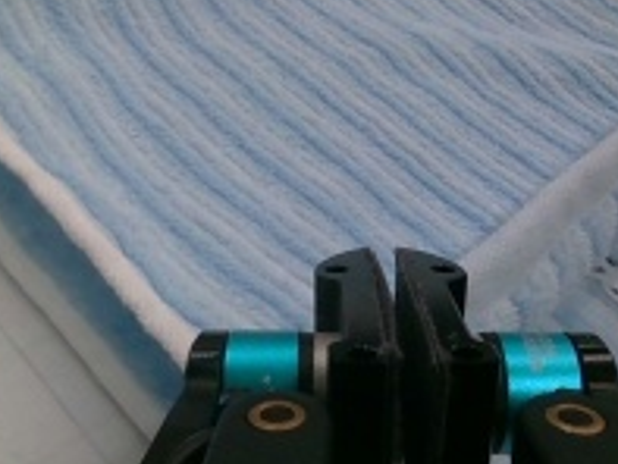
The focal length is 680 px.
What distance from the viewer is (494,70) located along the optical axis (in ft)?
0.819

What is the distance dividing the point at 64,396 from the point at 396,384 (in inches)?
3.30

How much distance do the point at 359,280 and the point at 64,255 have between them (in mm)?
93

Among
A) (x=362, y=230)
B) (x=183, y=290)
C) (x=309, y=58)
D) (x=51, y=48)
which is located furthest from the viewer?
(x=309, y=58)

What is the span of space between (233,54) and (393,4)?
0.080 metres

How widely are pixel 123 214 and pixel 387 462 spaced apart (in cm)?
11.1

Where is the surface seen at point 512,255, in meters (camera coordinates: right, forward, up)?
(0.048, 0.159, -0.006)

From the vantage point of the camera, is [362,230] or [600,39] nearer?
[362,230]

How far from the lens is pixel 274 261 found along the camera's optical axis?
0.167m

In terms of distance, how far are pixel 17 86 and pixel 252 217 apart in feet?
0.251

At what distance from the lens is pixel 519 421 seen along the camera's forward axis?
7.0cm

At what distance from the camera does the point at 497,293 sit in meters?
0.152

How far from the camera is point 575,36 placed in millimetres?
281

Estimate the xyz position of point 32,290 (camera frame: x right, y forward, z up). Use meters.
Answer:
(-0.062, 0.153, -0.013)

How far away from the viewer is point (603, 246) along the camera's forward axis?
178 millimetres

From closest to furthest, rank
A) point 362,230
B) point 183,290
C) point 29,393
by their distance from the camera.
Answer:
point 29,393 < point 183,290 < point 362,230

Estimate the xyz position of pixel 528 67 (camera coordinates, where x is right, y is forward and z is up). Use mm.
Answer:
(81, 254, 60)

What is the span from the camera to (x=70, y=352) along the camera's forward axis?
0.472 feet

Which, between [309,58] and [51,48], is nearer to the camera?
[51,48]

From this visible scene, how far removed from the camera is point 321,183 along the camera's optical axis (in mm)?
191

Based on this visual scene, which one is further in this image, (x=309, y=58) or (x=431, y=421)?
(x=309, y=58)

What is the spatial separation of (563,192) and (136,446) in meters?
0.121

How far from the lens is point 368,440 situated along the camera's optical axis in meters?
0.078
